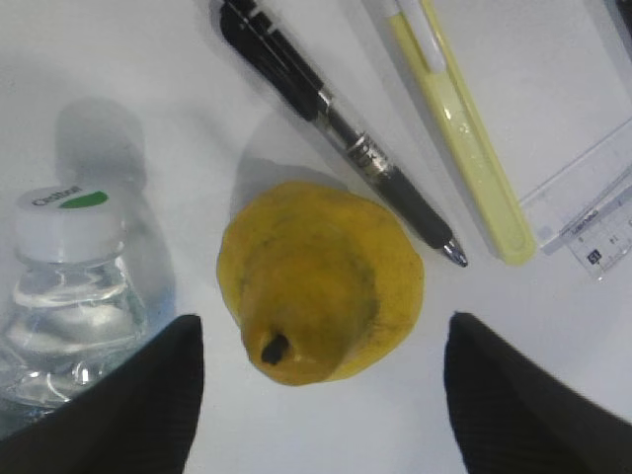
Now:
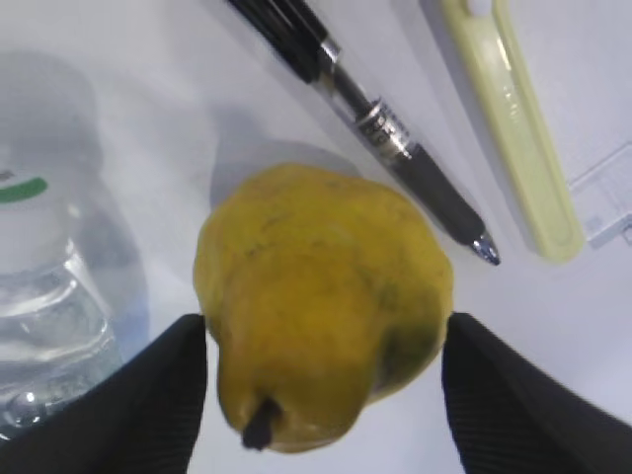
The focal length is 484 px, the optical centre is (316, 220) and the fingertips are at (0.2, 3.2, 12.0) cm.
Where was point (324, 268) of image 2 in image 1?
[320, 252]
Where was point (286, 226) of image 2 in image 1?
[292, 224]
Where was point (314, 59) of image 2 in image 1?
[313, 103]
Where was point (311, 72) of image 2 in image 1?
[311, 113]
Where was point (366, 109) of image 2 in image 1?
[354, 139]
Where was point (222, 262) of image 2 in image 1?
[243, 250]
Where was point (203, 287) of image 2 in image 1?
[227, 272]
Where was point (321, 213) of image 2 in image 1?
[318, 214]
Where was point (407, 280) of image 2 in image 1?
[384, 265]
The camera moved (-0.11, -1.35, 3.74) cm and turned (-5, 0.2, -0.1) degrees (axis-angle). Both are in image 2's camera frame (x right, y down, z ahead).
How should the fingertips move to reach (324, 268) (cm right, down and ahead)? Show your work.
Match in image 1: (320, 252)
Lens distortion: small
Corrected for the turn = (320, 252) rotated by (5, -0.2, 0.1) degrees = (318, 210)
Parallax in y = 210 - 268 = -58 px
Pixels from centre = 210 - 220 = -10 px
Depth = (focal length × move down - pixels from centre × move ahead) / parallax = (484 × (-1.35) - (-10) × 3.74) / (-58) = (-653.4 - (-37.4)) / (-58) = -616 / (-58) = 10.6 cm
Right of the camera = (x - centre x) × depth / focal length = (324 - 316) × 10.6 / 484 = 0.2 cm
Down from the camera = (y - centre y) × depth / focal length = (268 - 220) × 10.6 / 484 = 1.1 cm
Offset = (right, down, depth) - fingertips = (0.2, 1.1, 10.6) - (0.2, 3.2, 12.0) = (0.0, -2.1, -1.4) cm
Would the fingertips close on that exact spot? no
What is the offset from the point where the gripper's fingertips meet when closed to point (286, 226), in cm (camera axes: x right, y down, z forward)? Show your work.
Match in image 1: (292, 224)
Lens distortion: small
Corrected for the turn = (292, 224) rotated by (5, -0.2, 0.1) degrees = (290, 182)
Parallax in y = 182 - 226 = -44 px
Pixels from centre = 182 - 220 = -38 px
Depth = (focal length × move down - pixels from centre × move ahead) / parallax = (484 × (-1.35) - (-38) × 3.74) / (-44) = (-653.4 - (-142.12)) / (-44) = -511.28 / (-44) = 11.6 cm
Right of the camera = (x - centre x) × depth / focal length = (286 - 316) × 11.6 / 484 = -0.7 cm
Down from the camera = (y - centre y) × depth / focal length = (226 - 220) × 11.6 / 484 = 0.1 cm
Offset = (right, down, depth) - fingertips = (-0.7, 0.1, 11.6) - (0.2, 3.2, 12.0) = (-0.9, -3.1, -0.4) cm
Would the fingertips close on that exact spot? no
